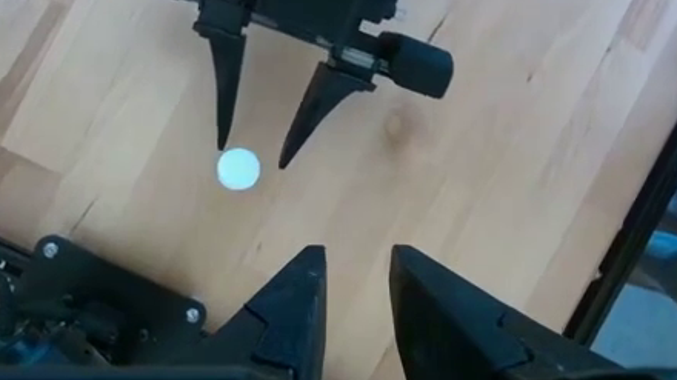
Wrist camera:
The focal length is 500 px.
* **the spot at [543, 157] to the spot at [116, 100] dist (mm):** 341
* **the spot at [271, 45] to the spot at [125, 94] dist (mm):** 111
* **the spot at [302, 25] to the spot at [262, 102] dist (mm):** 145
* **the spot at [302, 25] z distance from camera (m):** 0.228
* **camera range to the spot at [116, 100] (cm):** 34.3
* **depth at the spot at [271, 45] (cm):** 36.4
